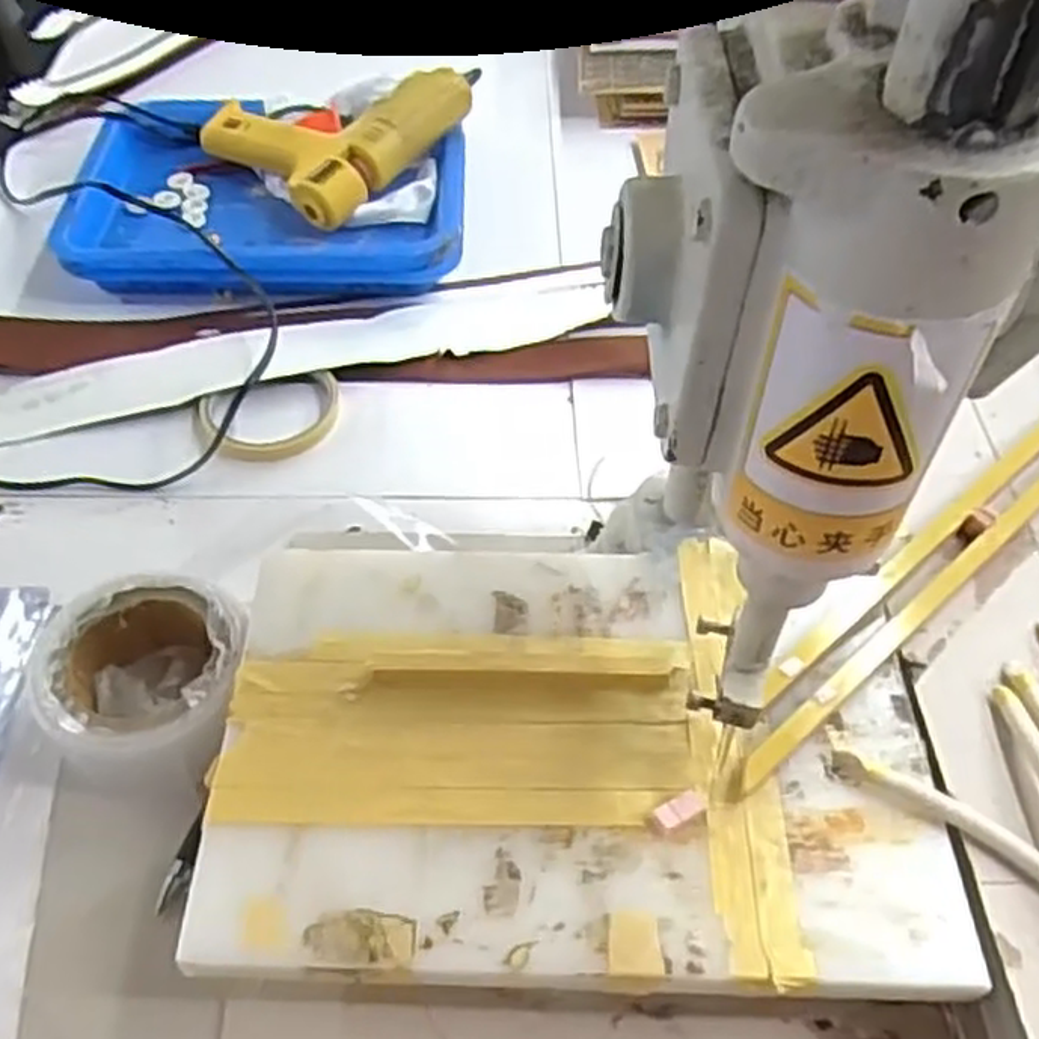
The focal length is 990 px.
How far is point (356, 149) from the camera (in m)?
0.737
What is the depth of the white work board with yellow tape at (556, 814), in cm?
42.7
